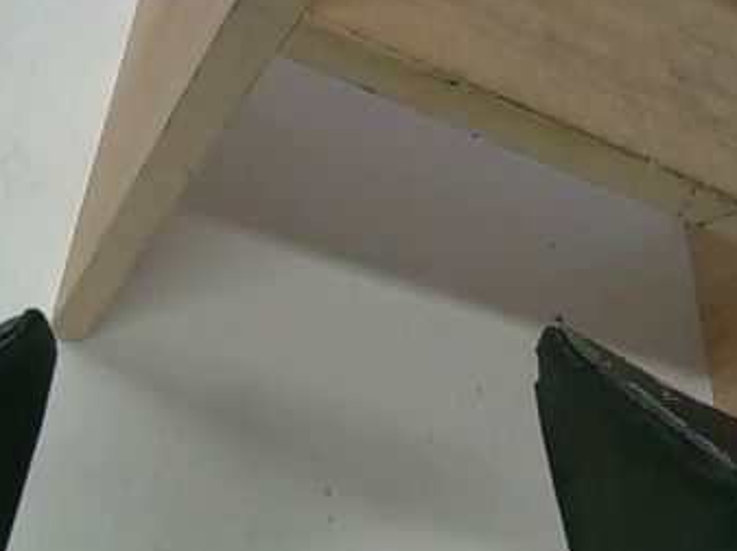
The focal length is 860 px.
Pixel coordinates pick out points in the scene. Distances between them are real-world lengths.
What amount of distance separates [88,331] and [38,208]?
0.207 ft

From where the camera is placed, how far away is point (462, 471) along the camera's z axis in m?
0.417

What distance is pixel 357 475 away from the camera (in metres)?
0.388

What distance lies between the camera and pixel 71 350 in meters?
0.346

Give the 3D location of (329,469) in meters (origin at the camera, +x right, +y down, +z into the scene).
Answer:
(-0.018, 0.085, 0.382)

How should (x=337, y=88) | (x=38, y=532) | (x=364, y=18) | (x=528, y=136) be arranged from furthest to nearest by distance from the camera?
(x=337, y=88)
(x=38, y=532)
(x=528, y=136)
(x=364, y=18)

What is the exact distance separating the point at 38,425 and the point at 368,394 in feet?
0.890

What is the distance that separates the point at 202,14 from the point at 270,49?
36mm

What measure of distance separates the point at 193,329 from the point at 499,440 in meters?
0.165

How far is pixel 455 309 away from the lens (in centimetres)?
45.5

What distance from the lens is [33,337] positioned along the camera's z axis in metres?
0.142

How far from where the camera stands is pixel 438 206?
47.9 centimetres

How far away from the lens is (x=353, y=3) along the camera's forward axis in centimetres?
19.4

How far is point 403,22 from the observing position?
0.656 ft

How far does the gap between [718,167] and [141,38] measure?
23.7cm

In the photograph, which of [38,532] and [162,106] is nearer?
[162,106]

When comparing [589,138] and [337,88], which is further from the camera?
[337,88]

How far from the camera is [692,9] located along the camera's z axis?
27.0cm

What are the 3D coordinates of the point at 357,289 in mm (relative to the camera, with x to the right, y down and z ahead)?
(-6, 7, 429)

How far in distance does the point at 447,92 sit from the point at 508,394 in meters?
0.273

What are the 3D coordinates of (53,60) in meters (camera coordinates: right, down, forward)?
(-0.150, -0.102, 0.395)

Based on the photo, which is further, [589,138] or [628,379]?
[589,138]

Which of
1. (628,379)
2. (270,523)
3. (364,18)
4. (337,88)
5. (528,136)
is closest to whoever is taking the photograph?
(628,379)
